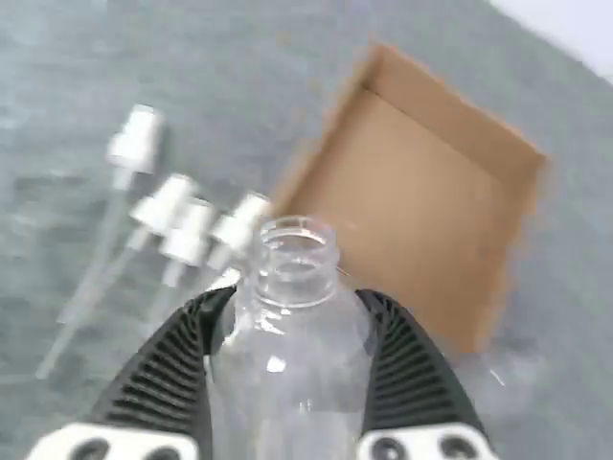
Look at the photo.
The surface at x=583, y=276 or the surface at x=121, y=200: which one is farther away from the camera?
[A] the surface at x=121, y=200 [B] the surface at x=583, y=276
B
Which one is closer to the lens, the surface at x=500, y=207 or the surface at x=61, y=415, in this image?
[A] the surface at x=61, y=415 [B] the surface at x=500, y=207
A
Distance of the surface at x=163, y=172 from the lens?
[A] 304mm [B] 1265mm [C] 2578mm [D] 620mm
A
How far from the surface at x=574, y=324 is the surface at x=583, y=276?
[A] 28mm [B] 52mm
B
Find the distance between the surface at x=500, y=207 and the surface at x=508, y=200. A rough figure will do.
9mm
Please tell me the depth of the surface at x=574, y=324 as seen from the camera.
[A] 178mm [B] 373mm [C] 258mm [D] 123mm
B
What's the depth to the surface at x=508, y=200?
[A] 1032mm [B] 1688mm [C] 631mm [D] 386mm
D
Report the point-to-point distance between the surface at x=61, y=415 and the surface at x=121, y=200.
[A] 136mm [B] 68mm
A
